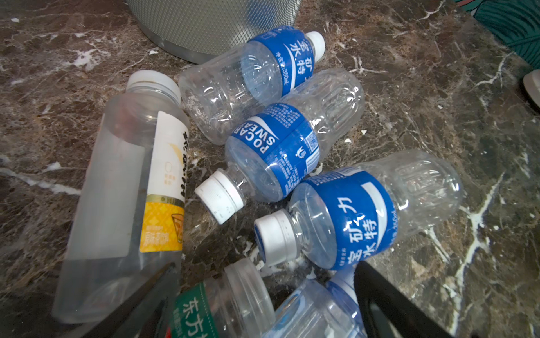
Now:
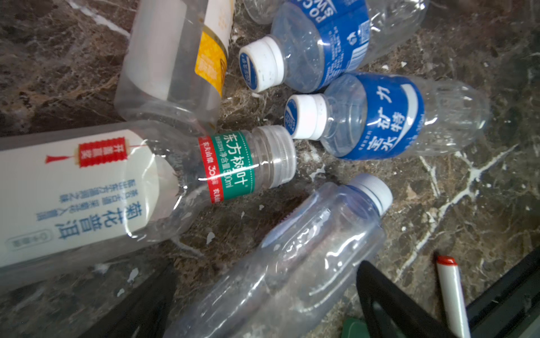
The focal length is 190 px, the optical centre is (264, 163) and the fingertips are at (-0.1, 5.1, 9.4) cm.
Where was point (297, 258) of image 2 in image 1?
out of view
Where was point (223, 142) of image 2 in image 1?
[181, 318]
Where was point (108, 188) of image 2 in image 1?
out of view
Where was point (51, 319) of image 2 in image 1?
out of view
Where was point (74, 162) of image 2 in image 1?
out of view
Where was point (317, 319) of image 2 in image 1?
out of view
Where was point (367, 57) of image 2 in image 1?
[323, 153]
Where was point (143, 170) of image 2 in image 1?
out of view
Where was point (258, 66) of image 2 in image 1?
[213, 208]
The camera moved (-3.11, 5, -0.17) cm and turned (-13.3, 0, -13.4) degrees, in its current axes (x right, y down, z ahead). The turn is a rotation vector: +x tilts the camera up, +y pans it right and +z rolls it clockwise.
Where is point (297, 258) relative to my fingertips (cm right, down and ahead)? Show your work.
Match in image 1: out of view, so can't triangulate
Estimated depth ~ 11.7 cm
Right of the camera ~ 2.0 cm
Down from the camera ~ 5.5 cm
From the fingertips = (right, down, depth) - fingertips = (2.0, 5.5, 11.7) - (-0.1, 5.1, 9.4) = (2.1, 0.4, 2.3) cm
Between the fingers? no
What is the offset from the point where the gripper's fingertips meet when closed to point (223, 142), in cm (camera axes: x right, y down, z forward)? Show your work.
Match in image 1: (181, 318)
Lens distortion: small, but non-square pixels can throw off triangulation
Estimated depth ~ 11.2 cm
Right of the camera = (x - centre x) * depth / focal length = (223 - 264) * 11.2 / 190 = -2.4 cm
Down from the camera = (y - centre y) * depth / focal length = (142 - 163) * 11.2 / 190 = -1.2 cm
From the fingertips = (right, down, depth) - fingertips = (-2.4, -1.2, 11.2) - (-0.1, 5.1, 9.4) = (-2.3, -6.3, 1.8) cm
Between the fingers? no
